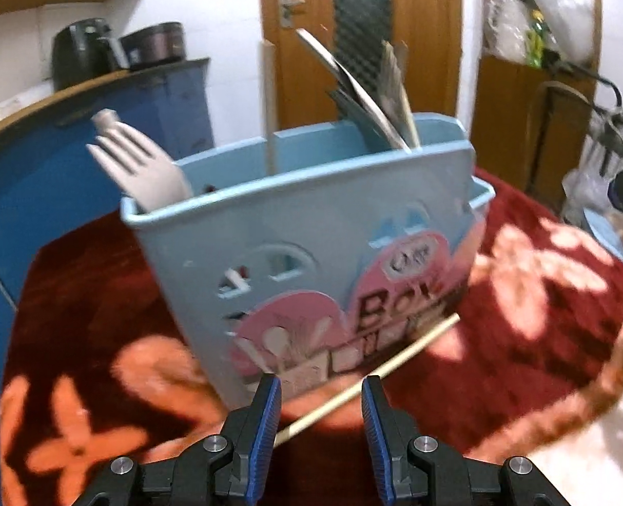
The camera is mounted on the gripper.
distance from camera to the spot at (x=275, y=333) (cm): 12.4
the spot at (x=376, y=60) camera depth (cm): 121.7
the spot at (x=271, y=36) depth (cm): 115.6
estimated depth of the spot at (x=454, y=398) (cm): 13.8
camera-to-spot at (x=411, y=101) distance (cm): 130.7
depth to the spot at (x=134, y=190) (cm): 10.5
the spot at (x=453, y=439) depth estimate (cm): 12.1
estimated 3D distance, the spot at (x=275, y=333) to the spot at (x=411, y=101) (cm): 147.5
